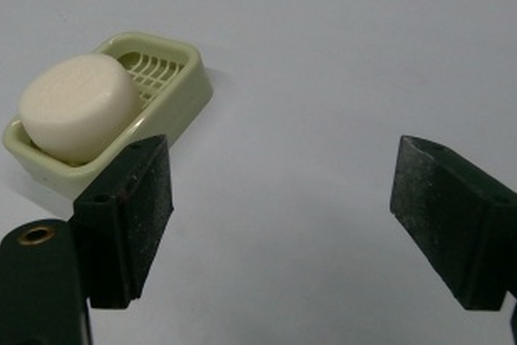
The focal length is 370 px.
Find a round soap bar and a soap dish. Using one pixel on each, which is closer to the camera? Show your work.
Round soap bar: pixel (81, 102), depth ≈ 19.8 cm
Soap dish: pixel (163, 64), depth ≈ 27.0 cm
Compare the depths: 19.8 < 27.0
Answer: round soap bar
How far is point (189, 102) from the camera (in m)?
0.242
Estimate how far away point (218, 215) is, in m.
0.203
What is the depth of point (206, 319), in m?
0.170
